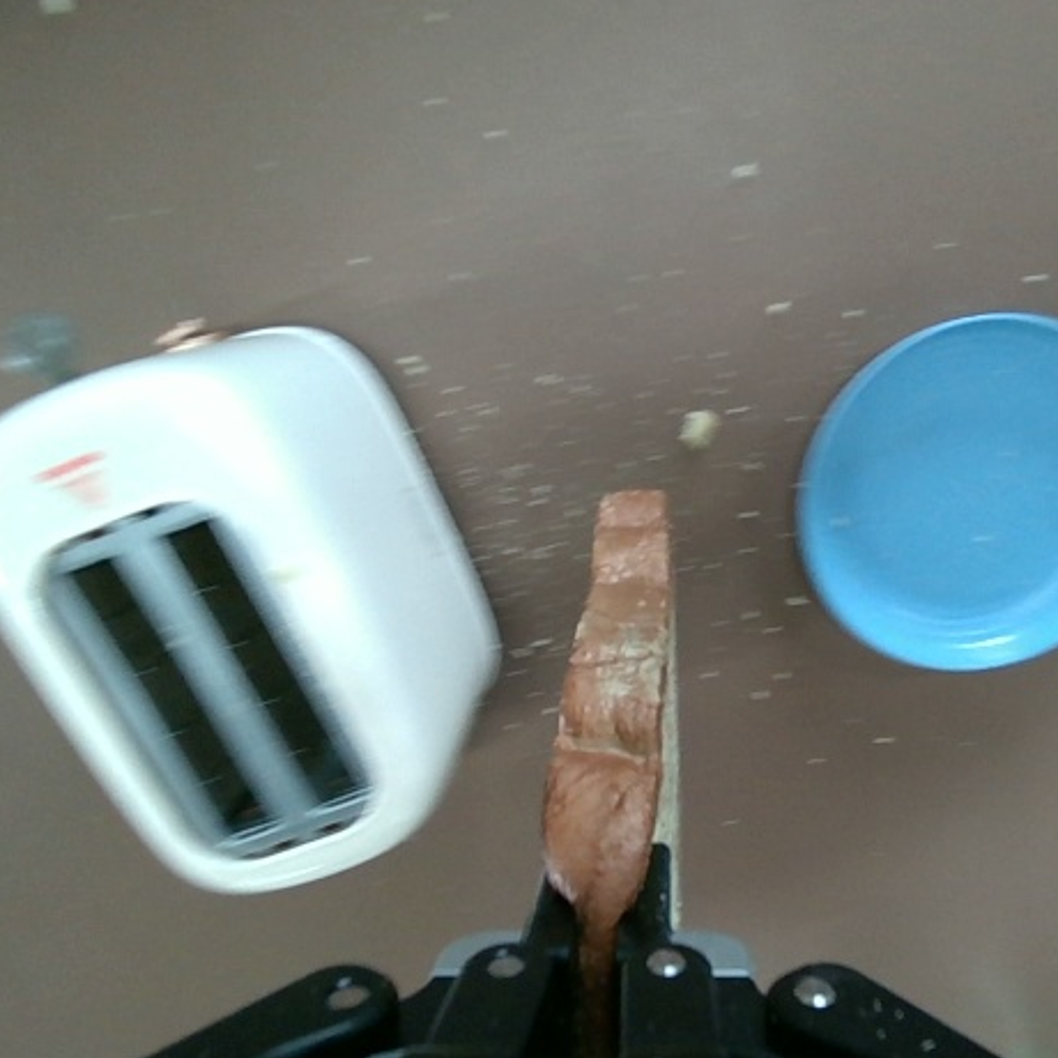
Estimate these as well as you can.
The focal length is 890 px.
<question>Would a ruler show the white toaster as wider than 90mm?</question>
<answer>yep</answer>
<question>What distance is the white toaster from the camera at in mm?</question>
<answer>344mm</answer>
